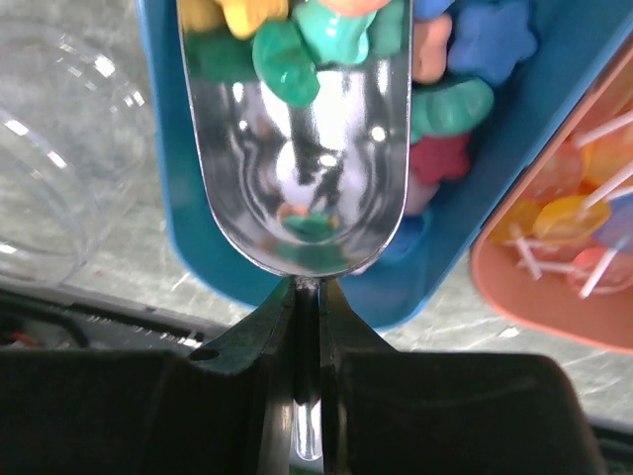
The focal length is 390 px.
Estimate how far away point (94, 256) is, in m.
0.257
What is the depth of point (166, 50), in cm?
10.0
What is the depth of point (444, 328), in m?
0.231
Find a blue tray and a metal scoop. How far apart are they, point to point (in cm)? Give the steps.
Blue tray: at (581, 32), depth ~ 8.4 cm
Metal scoop: at (307, 183), depth ~ 12.0 cm
Offset across the image ~ 6.7 cm
Depth offset = 12.0 - 8.4 = 3.6 cm
Distance = sqrt(offset across the image**2 + depth offset**2) = sqrt(6.7**2 + 3.6**2) = 7.6 cm
